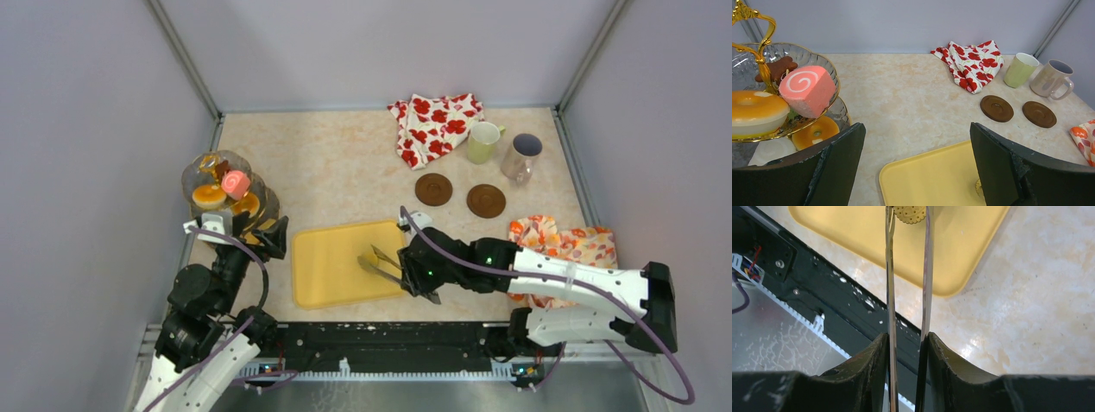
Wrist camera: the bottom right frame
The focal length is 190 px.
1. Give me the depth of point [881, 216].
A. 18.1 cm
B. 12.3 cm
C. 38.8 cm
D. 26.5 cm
D.
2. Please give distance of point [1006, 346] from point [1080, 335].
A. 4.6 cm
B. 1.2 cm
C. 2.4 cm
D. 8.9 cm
D.
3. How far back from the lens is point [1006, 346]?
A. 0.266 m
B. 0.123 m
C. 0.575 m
A.
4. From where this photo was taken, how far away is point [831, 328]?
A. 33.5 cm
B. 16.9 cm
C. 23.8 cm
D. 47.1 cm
A.
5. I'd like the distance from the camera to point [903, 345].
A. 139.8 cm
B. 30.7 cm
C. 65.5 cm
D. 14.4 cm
B.
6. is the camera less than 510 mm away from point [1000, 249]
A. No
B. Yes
B.
